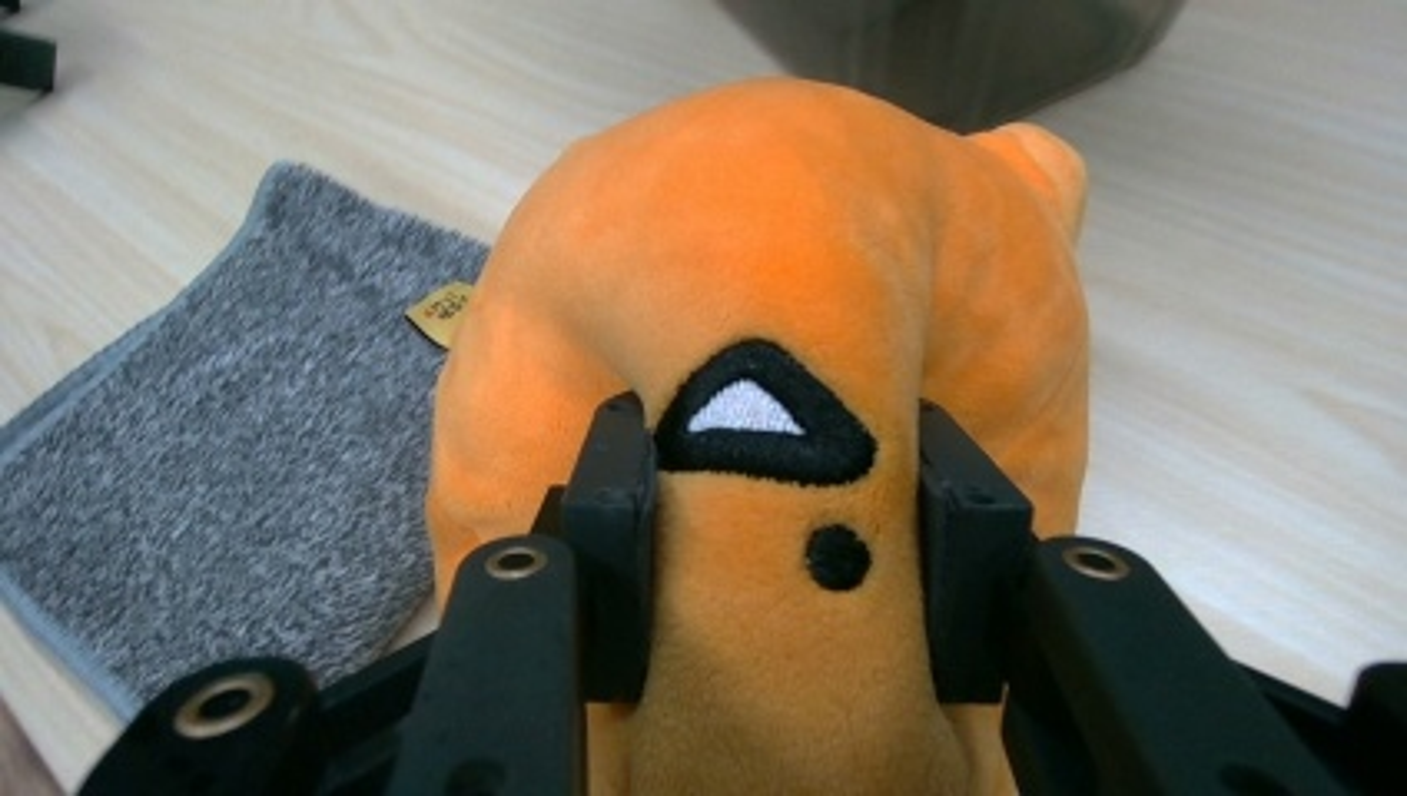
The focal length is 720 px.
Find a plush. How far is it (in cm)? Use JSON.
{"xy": [784, 257], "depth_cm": 8.0}
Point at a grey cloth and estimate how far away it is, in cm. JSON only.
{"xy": [217, 459], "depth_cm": 19.8}
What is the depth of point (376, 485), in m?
0.186
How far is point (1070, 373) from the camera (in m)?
0.115
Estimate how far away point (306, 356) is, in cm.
21.2
